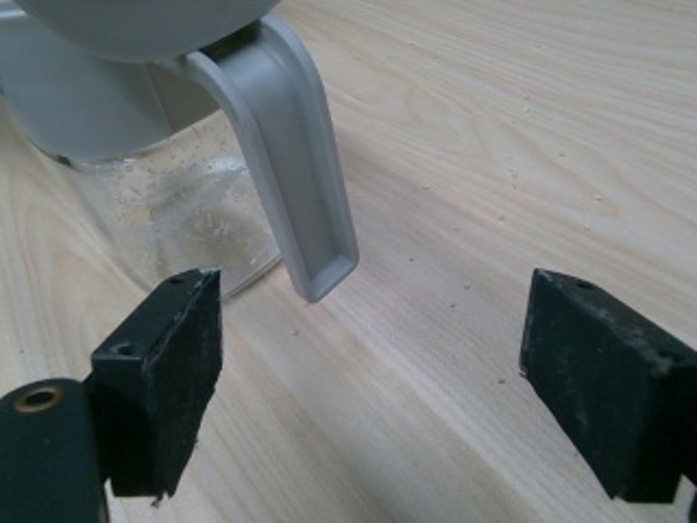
Of the surface at <123, 439> and the surface at <650, 308>, the one in front from the camera's view is the surface at <123, 439>.
The estimated depth of the surface at <175, 225> from the camera is 14.1 centimetres.
The depth of the surface at <25, 229> is 20.6 centimetres.
In this image, the depth of the surface at <46, 240> is roughly 20.0 centimetres.
Of the surface at <434, 312> and the surface at <532, 53>, the one farther from the camera is the surface at <532, 53>.
The distance from the surface at <650, 308> to the surface at <532, 53> is 16.7 centimetres.
Measured in 3D, the distance from the surface at <434, 312> to the surface at <175, 225> is 8.8 centimetres.
